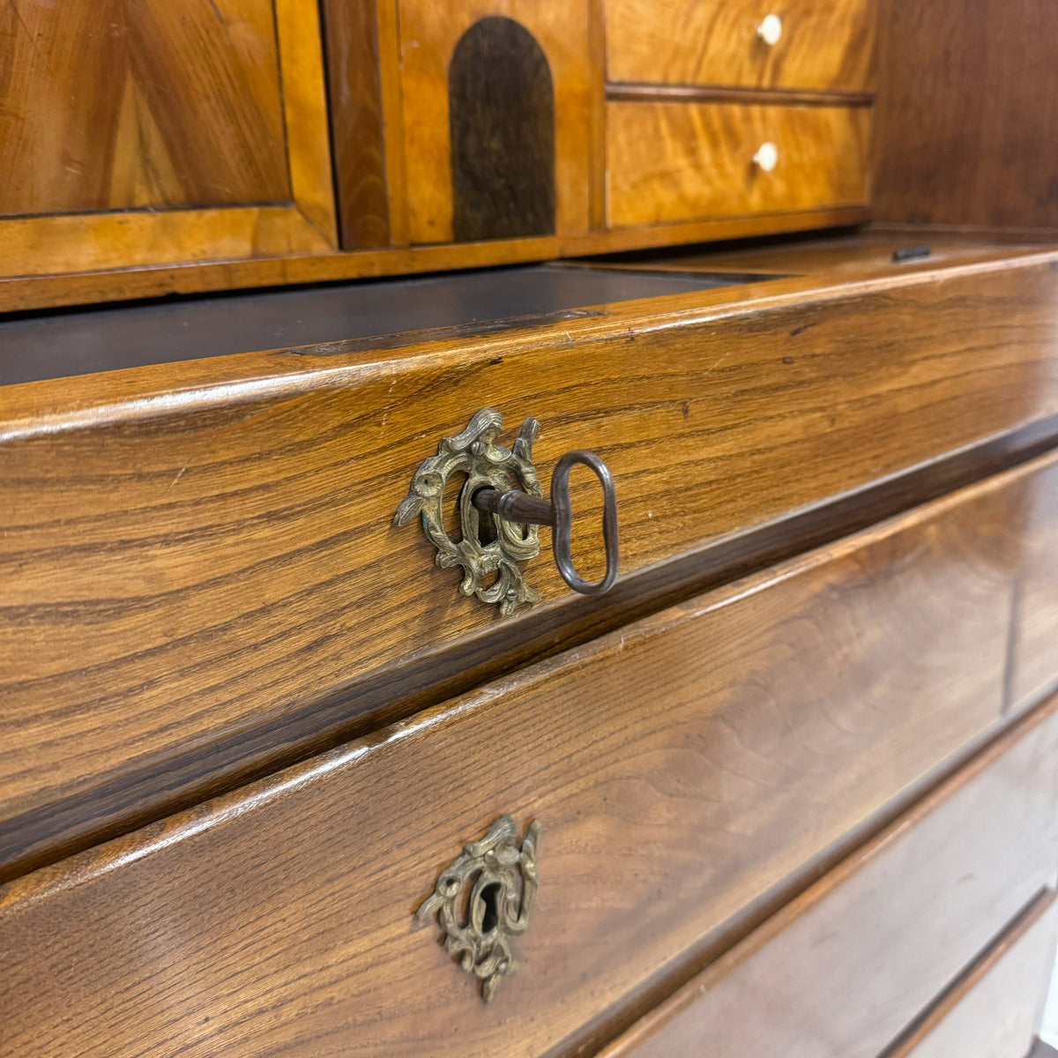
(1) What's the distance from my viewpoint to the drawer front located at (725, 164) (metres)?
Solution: approx. 1.204m
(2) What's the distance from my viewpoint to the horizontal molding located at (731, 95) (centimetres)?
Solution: approx. 118.8cm
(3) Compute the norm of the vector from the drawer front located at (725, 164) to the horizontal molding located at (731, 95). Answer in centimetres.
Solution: approx. 5.4cm
